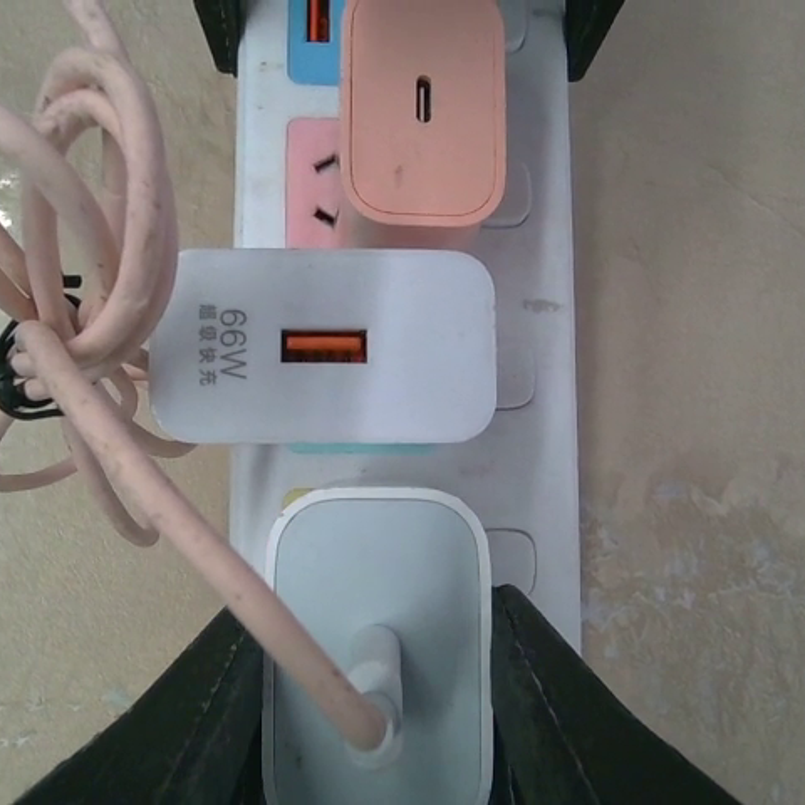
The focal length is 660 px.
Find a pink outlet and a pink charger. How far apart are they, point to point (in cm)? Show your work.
Pink outlet: pixel (312, 163), depth ≈ 14.7 cm
Pink charger: pixel (425, 146), depth ≈ 10.6 cm
Offset across the image ≈ 2.5 cm
Depth offset = 14.7 - 10.6 = 4.1 cm
Straight-line distance = √(offset across the image² + depth offset²) = √(2.5² + 4.1²) = 4.8 cm
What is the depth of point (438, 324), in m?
0.097
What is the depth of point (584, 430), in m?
0.213
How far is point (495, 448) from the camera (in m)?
0.147
